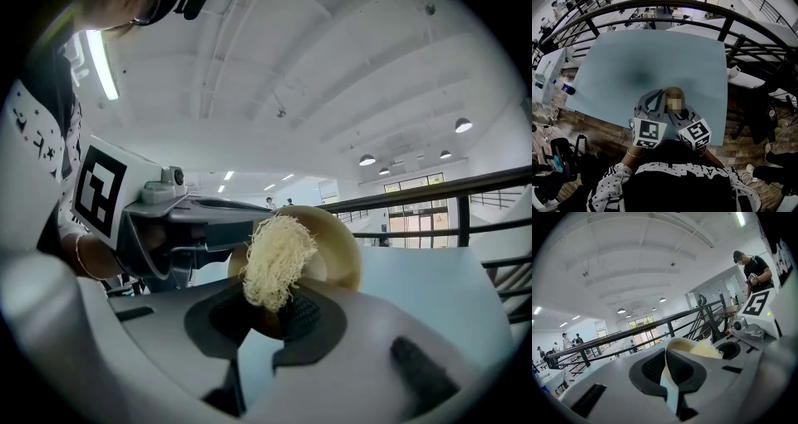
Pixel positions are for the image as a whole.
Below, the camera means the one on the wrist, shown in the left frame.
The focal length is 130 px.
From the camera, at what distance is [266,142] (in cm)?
320.6

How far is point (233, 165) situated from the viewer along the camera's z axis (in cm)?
289.2

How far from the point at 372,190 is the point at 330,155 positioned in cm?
326.1

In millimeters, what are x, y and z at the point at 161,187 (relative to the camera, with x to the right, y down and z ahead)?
(-94, -21, 89)

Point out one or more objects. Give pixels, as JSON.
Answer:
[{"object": "pale stringy scrubber", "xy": [274, 257]}]

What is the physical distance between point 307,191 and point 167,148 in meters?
5.473

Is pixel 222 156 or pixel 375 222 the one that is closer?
pixel 222 156

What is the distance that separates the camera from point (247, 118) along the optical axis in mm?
2789

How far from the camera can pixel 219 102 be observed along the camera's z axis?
6.746 ft

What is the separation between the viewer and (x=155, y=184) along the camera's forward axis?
0.086 m

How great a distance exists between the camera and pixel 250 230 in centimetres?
10.9

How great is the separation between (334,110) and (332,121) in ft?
1.474

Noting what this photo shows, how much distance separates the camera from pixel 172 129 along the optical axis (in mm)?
2043

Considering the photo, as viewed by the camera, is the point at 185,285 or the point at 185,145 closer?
the point at 185,285

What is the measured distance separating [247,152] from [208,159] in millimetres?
972

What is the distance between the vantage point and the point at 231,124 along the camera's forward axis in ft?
8.819

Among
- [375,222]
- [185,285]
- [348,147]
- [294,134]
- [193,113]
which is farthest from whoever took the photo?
[375,222]

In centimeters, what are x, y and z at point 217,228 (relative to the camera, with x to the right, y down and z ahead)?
(-3.9, 1.4, 9.1)
